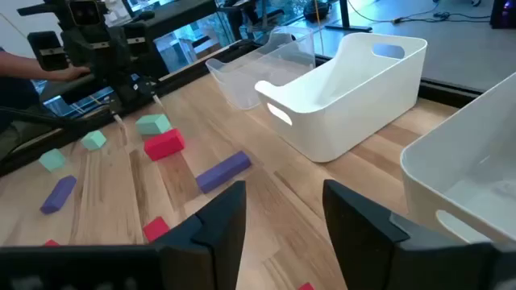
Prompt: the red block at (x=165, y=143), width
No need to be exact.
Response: To fit around the red block at (x=165, y=143), the fingers should spread 37 millimeters.

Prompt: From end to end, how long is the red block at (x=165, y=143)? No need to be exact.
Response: The length of the red block at (x=165, y=143) is about 63 millimeters.

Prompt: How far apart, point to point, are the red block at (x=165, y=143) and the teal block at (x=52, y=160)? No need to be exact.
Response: Taking depth into account, the red block at (x=165, y=143) and the teal block at (x=52, y=160) are 299 millimeters apart.

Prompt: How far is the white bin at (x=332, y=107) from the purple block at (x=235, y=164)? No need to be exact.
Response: The distance from the white bin at (x=332, y=107) to the purple block at (x=235, y=164) is 152 millimeters.

